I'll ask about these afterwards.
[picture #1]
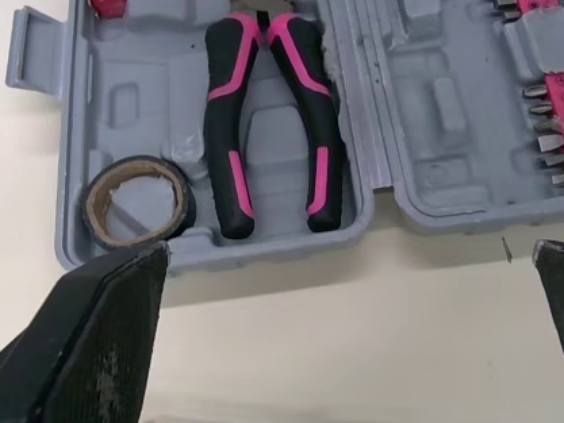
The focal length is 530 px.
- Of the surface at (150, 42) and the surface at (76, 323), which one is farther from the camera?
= surface at (150, 42)
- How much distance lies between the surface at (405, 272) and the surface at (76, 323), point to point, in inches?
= 6.1
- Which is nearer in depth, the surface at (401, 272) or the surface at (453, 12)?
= surface at (401, 272)
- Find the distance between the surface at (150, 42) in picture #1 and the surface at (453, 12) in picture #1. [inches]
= 5.5
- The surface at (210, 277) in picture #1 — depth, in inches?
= 8.4
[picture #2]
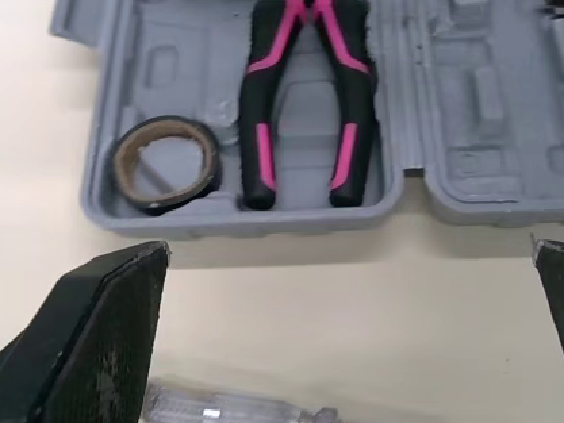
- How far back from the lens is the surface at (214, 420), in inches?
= 7.3
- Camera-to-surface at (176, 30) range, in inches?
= 9.7
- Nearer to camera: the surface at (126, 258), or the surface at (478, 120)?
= surface at (126, 258)
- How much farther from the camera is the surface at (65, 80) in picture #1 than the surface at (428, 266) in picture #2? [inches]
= 1.2
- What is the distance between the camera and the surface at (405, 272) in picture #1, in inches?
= 8.0
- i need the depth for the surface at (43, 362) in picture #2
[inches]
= 2.4
